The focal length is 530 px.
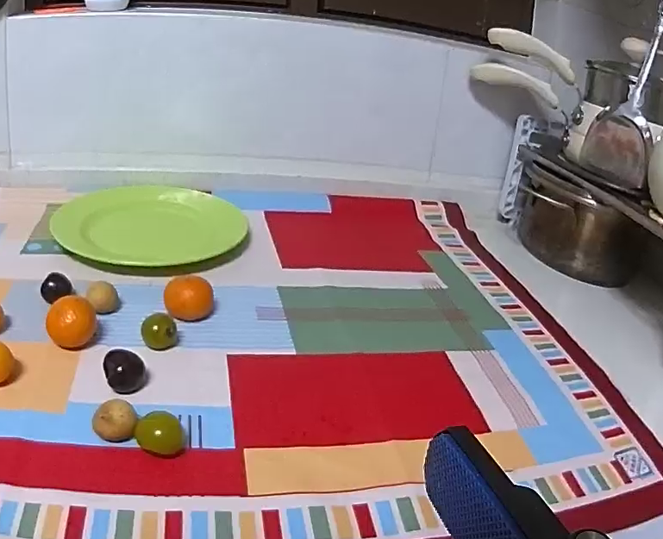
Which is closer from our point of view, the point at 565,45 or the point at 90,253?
the point at 90,253

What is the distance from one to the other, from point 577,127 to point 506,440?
1.506 feet

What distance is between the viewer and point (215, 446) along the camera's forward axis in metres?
0.314

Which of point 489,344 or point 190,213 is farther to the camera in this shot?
point 190,213

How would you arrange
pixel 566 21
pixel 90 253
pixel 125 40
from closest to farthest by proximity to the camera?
pixel 90 253, pixel 125 40, pixel 566 21

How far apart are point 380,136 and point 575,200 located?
0.279 metres

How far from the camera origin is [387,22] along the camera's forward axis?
712mm

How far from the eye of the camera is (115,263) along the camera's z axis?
46.3 centimetres

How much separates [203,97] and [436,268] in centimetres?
35.6

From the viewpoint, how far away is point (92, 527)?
0.238 meters

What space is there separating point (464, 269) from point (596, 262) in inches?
7.67

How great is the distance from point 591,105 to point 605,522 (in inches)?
20.34

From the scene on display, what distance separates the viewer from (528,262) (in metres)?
0.679

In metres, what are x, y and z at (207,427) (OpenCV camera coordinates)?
(-0.078, 0.103, 0.327)

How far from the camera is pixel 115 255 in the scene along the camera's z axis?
0.486m

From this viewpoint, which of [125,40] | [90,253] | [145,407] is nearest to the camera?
[145,407]

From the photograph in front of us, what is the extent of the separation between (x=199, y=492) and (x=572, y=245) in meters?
0.558

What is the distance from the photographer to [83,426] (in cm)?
30.1

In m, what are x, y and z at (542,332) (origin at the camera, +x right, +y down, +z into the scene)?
(0.221, 0.063, 0.517)

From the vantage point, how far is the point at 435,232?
704 millimetres

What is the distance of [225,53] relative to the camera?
61.6 cm

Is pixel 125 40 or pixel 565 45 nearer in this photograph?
pixel 125 40

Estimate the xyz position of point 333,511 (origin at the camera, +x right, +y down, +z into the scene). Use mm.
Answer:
(6, 138, 284)
